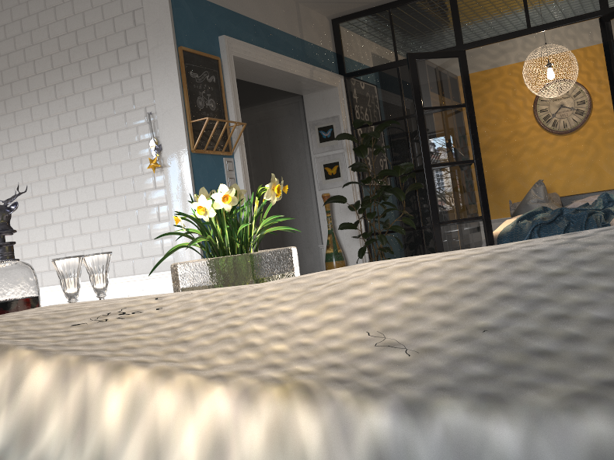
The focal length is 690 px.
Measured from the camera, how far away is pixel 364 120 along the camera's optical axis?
6.68 m

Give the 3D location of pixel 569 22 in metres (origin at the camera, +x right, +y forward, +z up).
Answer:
(2.43, 6.19, 1.92)

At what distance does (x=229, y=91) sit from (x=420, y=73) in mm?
2097

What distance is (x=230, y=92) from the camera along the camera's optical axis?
5341 millimetres

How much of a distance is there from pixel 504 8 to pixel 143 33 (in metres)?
3.51

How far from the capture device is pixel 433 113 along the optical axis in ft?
21.4

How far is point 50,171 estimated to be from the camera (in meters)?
5.47

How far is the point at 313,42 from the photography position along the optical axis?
6.87m

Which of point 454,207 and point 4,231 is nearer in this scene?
point 4,231

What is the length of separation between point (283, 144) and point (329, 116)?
90 cm

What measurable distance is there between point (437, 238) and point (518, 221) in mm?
1197

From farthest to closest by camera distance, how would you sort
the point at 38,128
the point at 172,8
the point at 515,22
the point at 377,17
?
the point at 377,17 → the point at 515,22 → the point at 38,128 → the point at 172,8

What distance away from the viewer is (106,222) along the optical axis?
5223mm

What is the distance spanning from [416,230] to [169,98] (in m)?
3.14

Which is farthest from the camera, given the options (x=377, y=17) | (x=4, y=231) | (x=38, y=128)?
(x=377, y=17)

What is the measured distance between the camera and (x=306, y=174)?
308 inches

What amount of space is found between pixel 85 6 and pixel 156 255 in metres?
1.98

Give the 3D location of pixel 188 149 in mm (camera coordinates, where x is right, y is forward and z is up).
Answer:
(-832, 4850, 566)

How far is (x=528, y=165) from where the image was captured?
29.5 ft

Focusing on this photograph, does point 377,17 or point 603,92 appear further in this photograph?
point 603,92

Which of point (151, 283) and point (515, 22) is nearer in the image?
point (151, 283)

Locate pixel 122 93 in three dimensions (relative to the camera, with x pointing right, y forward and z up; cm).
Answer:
(-136, 510, 101)

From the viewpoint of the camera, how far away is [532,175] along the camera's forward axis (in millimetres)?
8995
